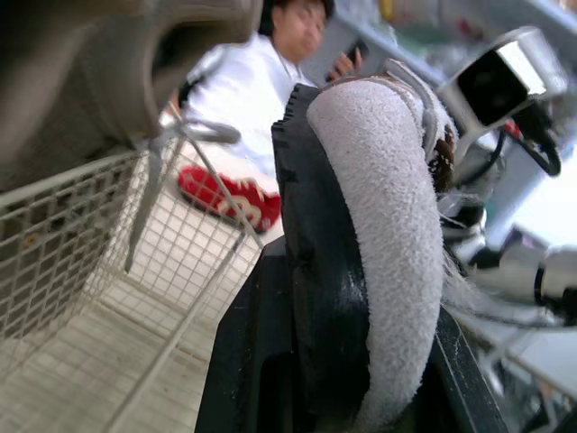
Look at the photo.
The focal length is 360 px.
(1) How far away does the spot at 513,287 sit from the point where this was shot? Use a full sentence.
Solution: The spot at 513,287 is at a depth of 36.1 cm.
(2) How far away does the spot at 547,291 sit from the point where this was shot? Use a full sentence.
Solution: The spot at 547,291 is at a depth of 33.9 cm.
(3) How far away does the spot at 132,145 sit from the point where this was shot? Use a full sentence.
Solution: The spot at 132,145 is at a depth of 16.9 cm.
